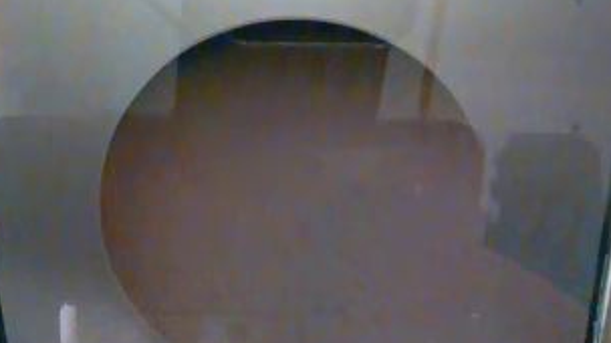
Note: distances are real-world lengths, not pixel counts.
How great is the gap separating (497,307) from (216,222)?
3.7cm

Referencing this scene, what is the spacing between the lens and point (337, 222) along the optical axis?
0.262 ft

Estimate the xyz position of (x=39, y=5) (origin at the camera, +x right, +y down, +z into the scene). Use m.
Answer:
(-0.029, -0.018, 0.069)

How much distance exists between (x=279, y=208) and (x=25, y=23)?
35mm

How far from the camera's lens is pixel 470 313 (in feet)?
0.278

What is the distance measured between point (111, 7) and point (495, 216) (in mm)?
51

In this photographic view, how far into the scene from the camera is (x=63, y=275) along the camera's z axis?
0.079 meters

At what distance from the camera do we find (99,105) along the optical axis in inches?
2.88

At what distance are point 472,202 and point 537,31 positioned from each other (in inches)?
0.82

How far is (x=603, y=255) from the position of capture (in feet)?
0.278

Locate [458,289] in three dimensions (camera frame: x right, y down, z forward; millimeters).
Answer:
(19, 15, 84)

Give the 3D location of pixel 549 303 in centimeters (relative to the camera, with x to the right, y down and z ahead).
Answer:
(3.1, 1.7, 8.5)

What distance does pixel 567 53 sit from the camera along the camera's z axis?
0.247 ft

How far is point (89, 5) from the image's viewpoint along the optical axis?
0.228 feet

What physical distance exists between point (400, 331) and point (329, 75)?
34 mm

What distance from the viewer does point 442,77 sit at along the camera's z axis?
0.075m

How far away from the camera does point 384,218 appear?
0.080m
